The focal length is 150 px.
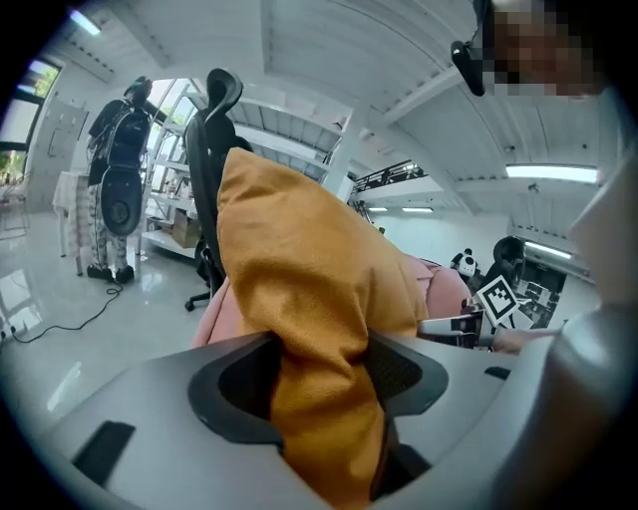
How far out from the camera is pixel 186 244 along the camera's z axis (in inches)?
52.18

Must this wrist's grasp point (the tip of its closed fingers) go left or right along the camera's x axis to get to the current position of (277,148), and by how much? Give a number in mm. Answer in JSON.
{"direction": "left", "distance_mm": 400}

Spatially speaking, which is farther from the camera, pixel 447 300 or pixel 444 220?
pixel 444 220

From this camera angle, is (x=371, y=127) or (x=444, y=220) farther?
(x=444, y=220)

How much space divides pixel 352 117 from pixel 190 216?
2.37 meters

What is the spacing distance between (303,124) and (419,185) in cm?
327.7

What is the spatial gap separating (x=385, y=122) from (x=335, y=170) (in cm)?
120.0

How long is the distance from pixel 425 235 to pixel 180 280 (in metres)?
5.25

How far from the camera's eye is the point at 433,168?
84.45 inches

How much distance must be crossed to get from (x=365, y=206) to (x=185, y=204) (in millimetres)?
5488

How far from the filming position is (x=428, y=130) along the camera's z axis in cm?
159.0

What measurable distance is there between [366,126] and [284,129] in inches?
47.96

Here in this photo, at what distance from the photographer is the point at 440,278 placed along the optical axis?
1.342ft

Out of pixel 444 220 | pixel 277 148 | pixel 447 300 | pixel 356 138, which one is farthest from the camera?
pixel 444 220

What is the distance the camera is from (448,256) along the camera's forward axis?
3167 mm

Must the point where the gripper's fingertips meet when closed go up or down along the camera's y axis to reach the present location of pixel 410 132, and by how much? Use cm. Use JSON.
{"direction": "up", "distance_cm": 204.9}

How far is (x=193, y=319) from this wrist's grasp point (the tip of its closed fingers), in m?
1.22

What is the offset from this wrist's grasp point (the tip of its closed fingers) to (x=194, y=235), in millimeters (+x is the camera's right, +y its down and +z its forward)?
(-1374, -267, 1264)

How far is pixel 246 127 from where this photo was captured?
154.3cm

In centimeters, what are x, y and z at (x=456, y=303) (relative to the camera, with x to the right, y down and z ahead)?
(40.5, 14.4, 34.3)

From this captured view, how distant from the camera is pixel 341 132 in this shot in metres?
1.29

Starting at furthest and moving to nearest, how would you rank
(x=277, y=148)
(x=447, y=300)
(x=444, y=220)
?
1. (x=444, y=220)
2. (x=277, y=148)
3. (x=447, y=300)

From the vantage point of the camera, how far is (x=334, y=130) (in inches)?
50.35

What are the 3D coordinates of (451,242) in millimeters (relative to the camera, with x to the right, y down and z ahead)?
(3401, -320, 3148)

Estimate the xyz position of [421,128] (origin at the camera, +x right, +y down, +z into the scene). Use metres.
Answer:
(1.562, -1.936, 1.631)

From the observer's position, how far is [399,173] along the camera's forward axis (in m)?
4.29

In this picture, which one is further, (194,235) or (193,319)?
(194,235)
